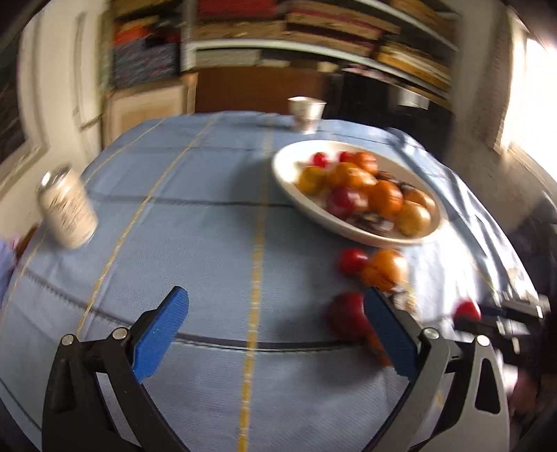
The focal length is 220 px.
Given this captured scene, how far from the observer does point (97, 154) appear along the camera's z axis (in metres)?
1.024

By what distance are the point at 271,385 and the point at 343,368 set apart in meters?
0.055

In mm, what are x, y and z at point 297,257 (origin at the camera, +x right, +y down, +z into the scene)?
(18, 31, 206)

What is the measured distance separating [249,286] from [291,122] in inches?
19.46

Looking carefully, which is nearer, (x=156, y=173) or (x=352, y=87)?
(x=156, y=173)

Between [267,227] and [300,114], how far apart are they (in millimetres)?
346

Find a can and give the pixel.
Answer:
(67, 208)

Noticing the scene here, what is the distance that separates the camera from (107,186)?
0.259m

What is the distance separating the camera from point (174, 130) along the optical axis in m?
0.443

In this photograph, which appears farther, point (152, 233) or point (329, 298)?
point (152, 233)

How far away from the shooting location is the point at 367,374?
125 millimetres

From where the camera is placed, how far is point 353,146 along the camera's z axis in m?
0.367

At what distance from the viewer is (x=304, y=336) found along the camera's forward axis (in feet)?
0.491

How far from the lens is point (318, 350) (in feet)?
0.464

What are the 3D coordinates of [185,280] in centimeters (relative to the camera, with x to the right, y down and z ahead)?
(-8.2, 4.8, 17.5)

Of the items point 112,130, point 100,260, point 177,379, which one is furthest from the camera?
point 112,130

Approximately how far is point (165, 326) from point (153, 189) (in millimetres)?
243

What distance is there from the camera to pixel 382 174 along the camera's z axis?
304 millimetres
